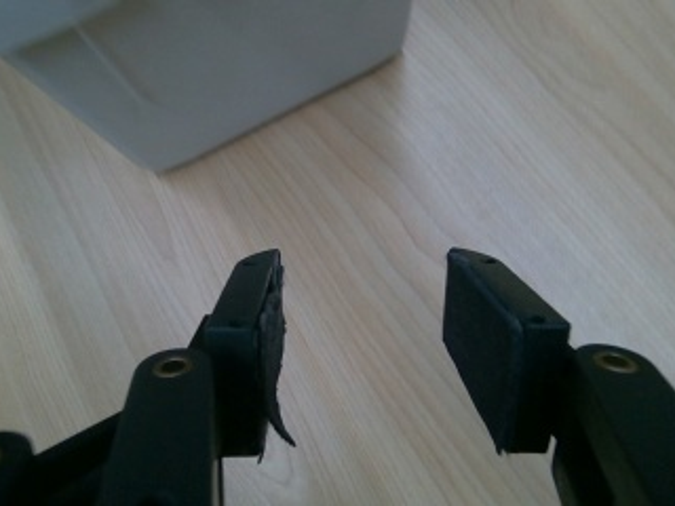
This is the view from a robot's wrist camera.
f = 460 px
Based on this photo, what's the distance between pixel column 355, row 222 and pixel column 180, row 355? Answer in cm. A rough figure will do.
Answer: 17 cm
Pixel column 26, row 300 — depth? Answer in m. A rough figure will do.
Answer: 0.23 m
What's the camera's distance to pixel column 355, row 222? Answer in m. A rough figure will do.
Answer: 0.23 m
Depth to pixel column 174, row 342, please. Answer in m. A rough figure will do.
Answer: 0.22 m
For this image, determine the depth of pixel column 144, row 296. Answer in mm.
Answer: 227 mm
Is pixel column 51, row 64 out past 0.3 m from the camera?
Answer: no
